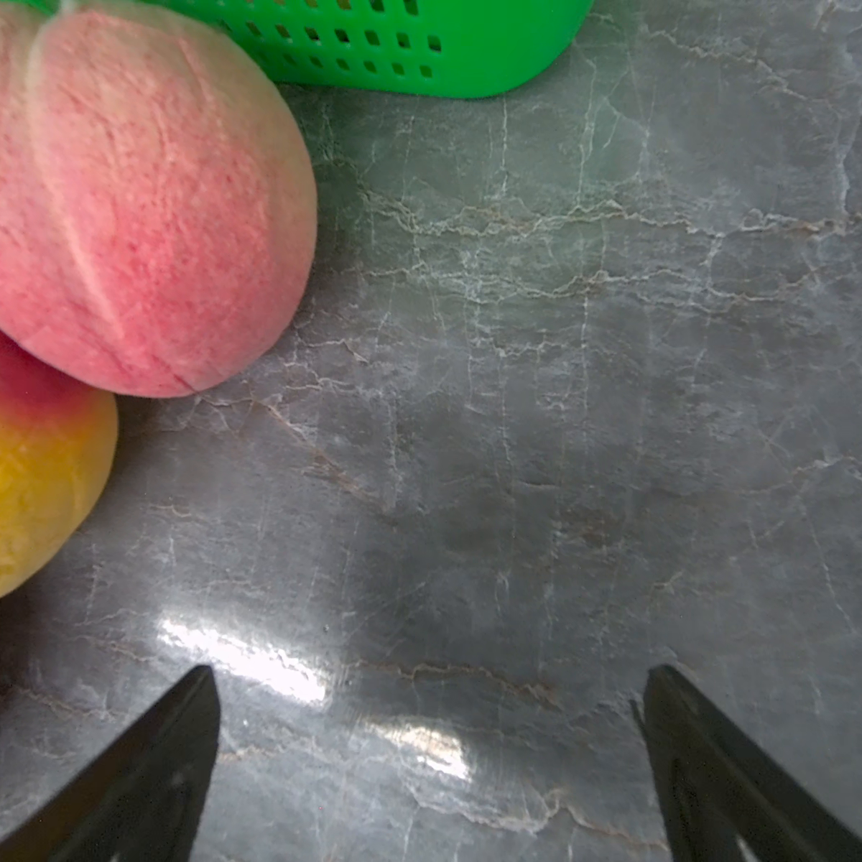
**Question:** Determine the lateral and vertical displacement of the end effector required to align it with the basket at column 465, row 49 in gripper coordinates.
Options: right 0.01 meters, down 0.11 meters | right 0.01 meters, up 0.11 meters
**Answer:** right 0.01 meters, up 0.11 meters

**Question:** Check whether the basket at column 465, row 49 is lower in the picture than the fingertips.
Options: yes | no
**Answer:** no

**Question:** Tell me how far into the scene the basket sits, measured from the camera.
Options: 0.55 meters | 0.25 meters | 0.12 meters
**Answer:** 0.12 meters

